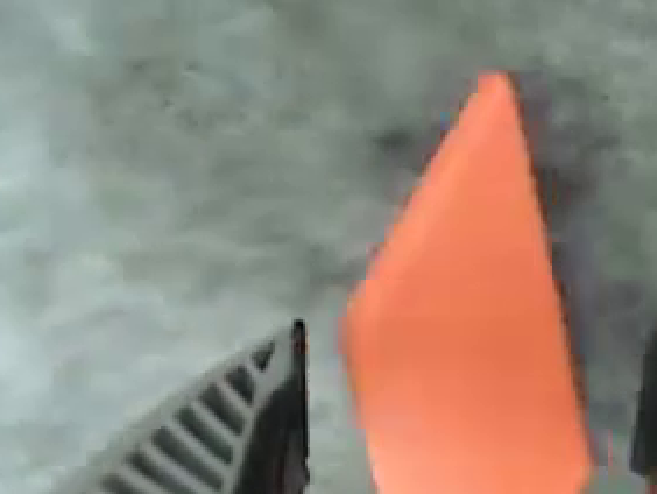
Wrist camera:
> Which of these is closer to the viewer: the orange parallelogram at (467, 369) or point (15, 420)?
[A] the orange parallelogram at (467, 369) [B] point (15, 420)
[A] the orange parallelogram at (467, 369)
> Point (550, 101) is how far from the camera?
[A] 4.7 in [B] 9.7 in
[A] 4.7 in
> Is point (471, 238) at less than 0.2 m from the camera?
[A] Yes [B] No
[A] Yes
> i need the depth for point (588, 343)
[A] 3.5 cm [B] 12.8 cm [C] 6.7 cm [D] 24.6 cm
[B] 12.8 cm
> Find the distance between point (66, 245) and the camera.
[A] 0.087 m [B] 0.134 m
[B] 0.134 m
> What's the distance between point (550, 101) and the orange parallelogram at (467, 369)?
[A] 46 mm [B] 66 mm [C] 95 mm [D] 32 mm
[D] 32 mm
